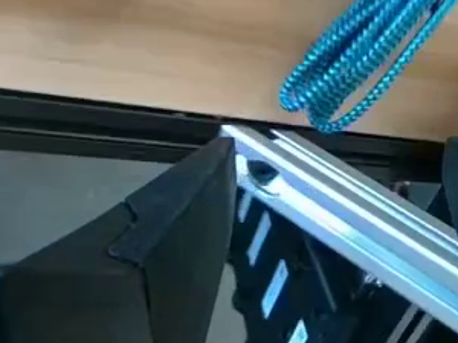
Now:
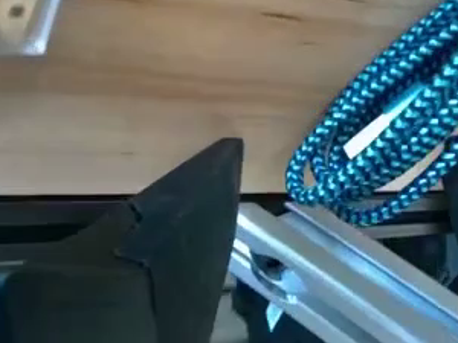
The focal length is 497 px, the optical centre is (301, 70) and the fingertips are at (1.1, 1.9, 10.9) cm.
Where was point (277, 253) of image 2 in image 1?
[268, 160]
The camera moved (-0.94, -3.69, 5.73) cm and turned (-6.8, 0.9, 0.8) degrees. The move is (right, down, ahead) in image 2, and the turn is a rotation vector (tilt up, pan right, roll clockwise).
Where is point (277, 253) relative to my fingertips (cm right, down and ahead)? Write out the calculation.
Same point in image 1: (268, 160)
Lens distortion: small
Corrected for the turn = (268, 160) rotated by (6.8, -0.9, -0.8) degrees = (262, 101)
Disparity in y = 101 - 253 = -152 px
Pixels from centre = 101 - 70 = 31 px
Depth = (focal length * move down - pixels from centre * move ahead) / disparity = (497 * (-3.69) - 31 * 5.73) / (-152) = (-1833.93 - 177.63) / (-152) = -2011.56 / (-152) = 13.2 cm
Right of the camera = (x - centre x) * depth / focal length = (277 - 301) * 13.2 / 497 = -0.6 cm
Down from the camera = (y - centre y) * depth / focal length = (253 - 70) * 13.2 / 497 = 4.9 cm
From the fingertips = (right, down, depth) - fingertips = (-0.6, 4.9, 13.2) - (1.1, 1.9, 10.9) = (-1.7, 3.0, 2.3) cm
Would closing now pinch that exact spot? no
